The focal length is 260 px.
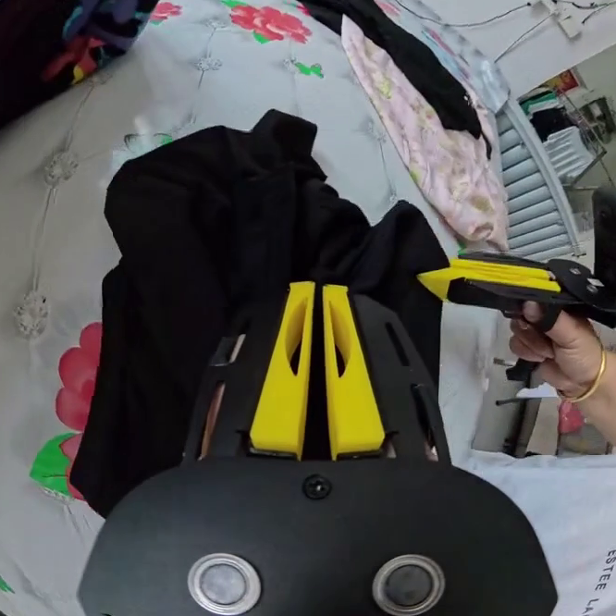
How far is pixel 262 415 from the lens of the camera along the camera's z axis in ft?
0.227

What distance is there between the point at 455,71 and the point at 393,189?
0.783 metres

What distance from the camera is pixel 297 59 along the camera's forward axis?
0.230m

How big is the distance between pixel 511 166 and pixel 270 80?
4.930 feet

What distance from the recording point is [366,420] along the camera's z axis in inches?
2.65

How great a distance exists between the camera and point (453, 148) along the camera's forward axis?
0.329 metres

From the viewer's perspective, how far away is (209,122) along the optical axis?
0.574 ft

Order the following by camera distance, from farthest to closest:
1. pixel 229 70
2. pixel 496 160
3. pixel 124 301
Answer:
pixel 496 160, pixel 229 70, pixel 124 301

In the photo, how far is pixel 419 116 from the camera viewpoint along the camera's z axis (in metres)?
0.304

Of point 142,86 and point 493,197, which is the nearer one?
point 142,86

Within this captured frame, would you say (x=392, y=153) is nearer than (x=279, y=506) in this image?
No

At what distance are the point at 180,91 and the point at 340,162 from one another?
0.169 meters

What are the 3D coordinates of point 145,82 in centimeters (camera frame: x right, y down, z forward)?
(-15.2, -19.6, 15.1)

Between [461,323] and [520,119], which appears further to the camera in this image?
[520,119]

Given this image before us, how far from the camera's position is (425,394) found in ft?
0.241

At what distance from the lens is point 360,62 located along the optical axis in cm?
27.7

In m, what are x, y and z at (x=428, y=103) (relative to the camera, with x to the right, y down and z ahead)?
(0.203, -0.346, 0.324)

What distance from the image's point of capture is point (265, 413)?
0.070 m

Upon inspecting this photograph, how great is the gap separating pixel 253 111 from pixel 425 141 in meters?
0.245

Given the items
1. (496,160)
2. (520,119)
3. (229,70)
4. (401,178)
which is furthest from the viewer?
(520,119)

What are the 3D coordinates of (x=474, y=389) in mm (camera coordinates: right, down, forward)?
(200, 104, 270)

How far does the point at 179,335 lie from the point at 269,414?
9.9 centimetres

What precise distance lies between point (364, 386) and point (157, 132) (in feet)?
0.734
